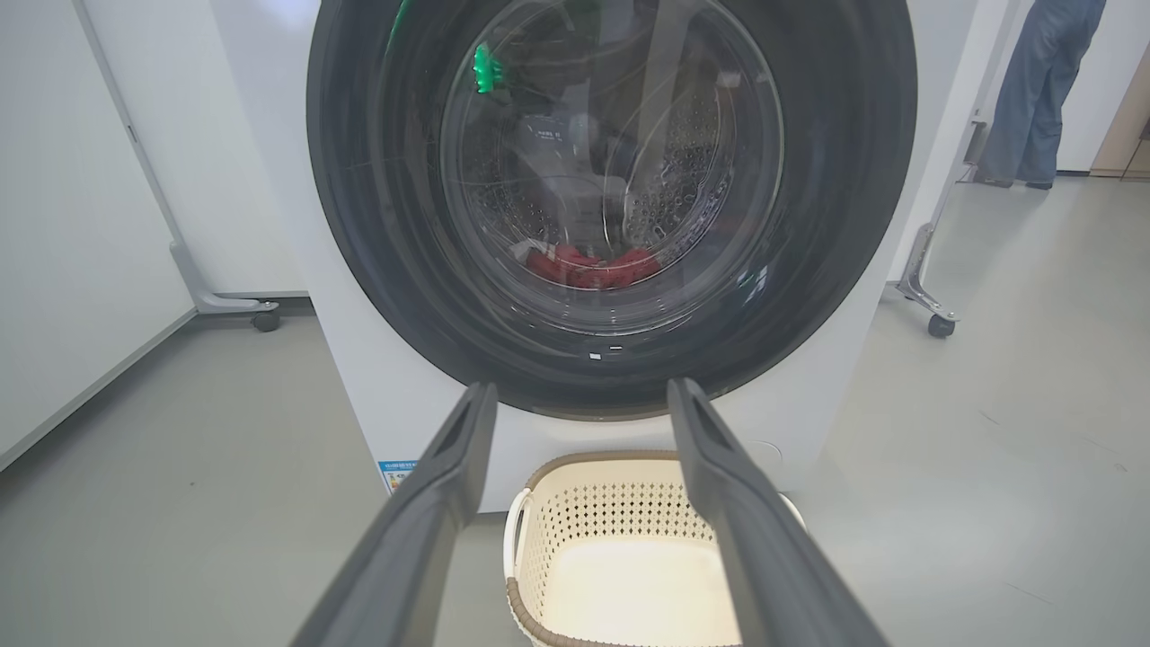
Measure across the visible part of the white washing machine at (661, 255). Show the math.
Actual span ≈ 55.0 cm
Edges: (298, 255), (891, 255)
Span in pixels = 891 - 298 = 593 px
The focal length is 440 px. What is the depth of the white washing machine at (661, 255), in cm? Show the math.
Depth = focal length × actual span / span in pixels = 440 × 55.0 / 593 = 40.8 cm
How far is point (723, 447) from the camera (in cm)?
7.9
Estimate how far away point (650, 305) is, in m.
0.45
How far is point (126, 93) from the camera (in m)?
0.77
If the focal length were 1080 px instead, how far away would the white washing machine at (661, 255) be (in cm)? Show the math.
Depth = focal length × actual span / span in pixels = 1080 × 55.0 / 593 = 100.2 cm
